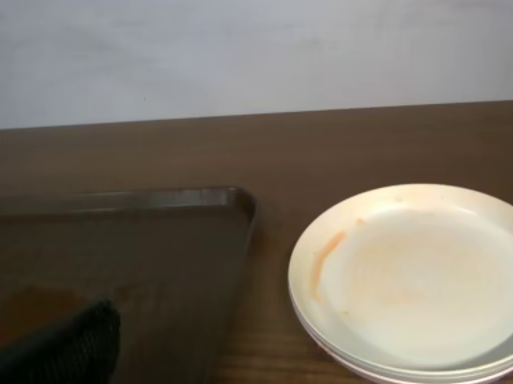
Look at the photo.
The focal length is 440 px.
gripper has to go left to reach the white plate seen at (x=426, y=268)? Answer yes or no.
no
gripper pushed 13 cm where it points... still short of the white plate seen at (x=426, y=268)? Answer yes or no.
yes
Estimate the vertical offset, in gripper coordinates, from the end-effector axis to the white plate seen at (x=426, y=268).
down by 13.8 cm
